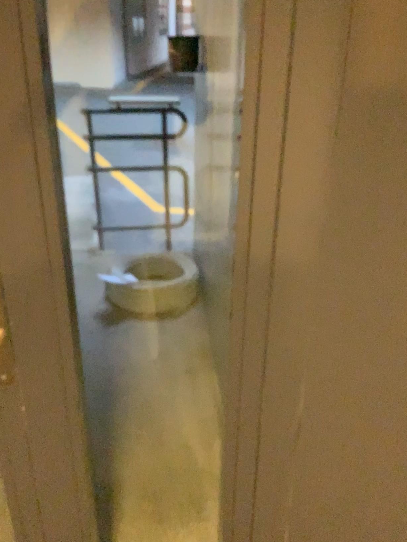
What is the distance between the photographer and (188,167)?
7.40 ft

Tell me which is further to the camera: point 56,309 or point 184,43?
point 184,43

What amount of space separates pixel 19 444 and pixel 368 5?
88 cm

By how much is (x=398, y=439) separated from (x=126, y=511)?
1026 millimetres

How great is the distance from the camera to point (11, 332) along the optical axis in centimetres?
85

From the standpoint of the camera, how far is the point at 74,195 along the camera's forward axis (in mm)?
2115

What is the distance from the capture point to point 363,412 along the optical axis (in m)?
0.96

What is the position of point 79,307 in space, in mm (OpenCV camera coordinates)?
(-591, 173, 2558)

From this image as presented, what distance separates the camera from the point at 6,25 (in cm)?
66

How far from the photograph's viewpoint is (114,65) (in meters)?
1.57

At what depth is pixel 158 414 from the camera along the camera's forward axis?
210 centimetres

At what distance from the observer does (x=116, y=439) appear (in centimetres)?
198

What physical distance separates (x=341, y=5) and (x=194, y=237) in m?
1.96

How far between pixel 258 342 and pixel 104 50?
1417 mm

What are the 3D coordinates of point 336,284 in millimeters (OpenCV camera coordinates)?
(207, 22, 841)

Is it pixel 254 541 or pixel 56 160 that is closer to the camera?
pixel 56 160

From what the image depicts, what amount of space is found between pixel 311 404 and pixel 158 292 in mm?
1397

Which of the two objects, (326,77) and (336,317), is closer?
(326,77)

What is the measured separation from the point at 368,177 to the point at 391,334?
280mm

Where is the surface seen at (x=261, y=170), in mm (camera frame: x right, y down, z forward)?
(81, -141, 752)

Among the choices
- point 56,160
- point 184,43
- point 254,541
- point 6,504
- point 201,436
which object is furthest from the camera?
point 201,436

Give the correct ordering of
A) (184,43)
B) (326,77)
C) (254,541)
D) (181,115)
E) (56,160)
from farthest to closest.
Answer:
(181,115) → (184,43) → (254,541) → (56,160) → (326,77)

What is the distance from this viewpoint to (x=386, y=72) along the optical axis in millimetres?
702
